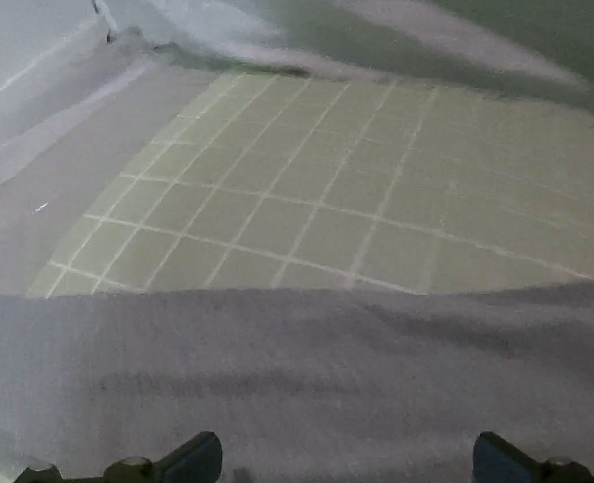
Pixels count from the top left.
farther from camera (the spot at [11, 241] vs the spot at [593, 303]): spot at [11, 241]
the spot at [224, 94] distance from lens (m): 0.39
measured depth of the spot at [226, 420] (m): 0.19
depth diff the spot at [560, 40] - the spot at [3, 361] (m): 0.05
